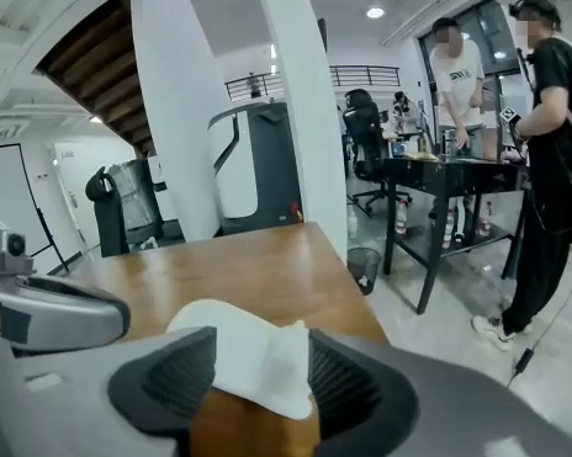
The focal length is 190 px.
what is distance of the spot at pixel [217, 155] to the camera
About 1.30 metres.
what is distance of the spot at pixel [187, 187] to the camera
About 1.23 metres.
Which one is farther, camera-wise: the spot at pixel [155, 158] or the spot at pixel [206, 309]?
The spot at pixel [155, 158].
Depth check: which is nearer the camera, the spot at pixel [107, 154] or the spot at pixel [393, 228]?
The spot at pixel [393, 228].
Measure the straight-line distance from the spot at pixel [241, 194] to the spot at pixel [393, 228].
About 1.12 metres.
